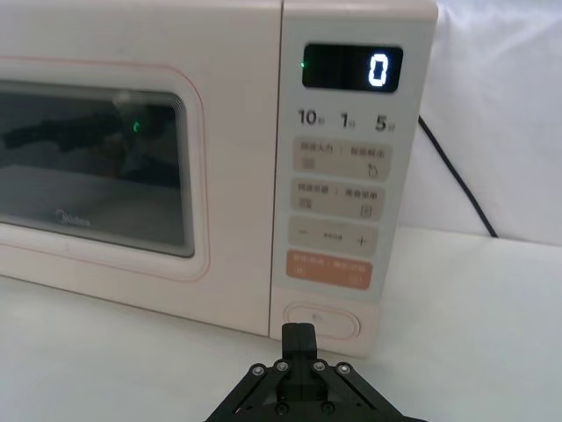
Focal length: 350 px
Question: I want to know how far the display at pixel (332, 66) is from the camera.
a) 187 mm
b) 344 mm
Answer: a)

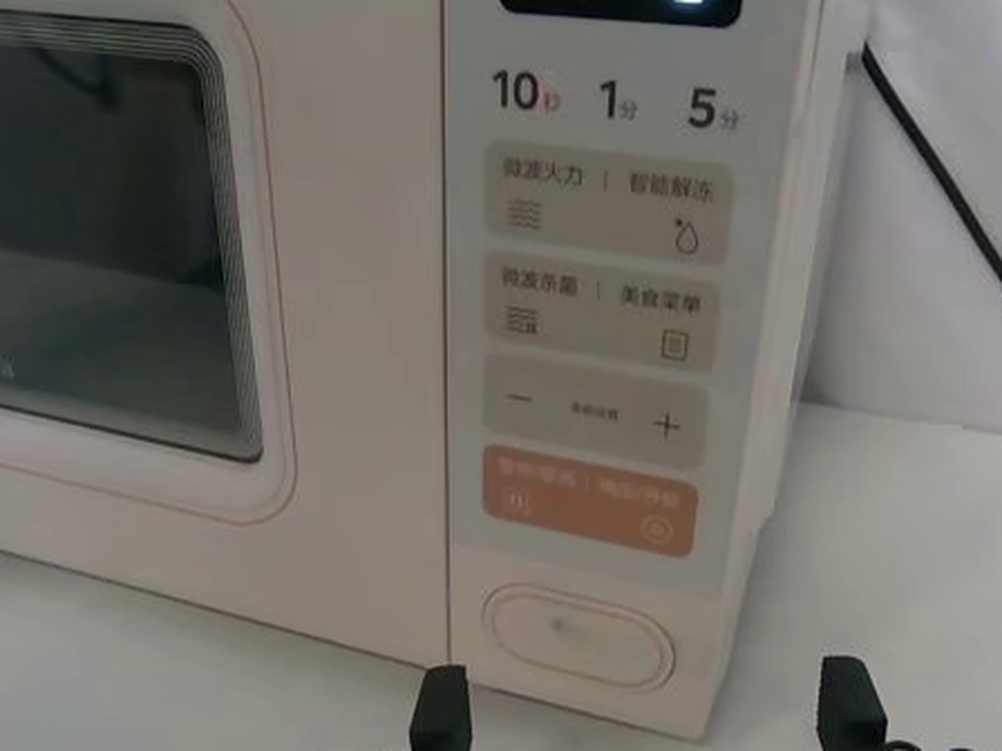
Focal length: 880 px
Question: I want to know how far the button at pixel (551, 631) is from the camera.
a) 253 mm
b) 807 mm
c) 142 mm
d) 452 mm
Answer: a)

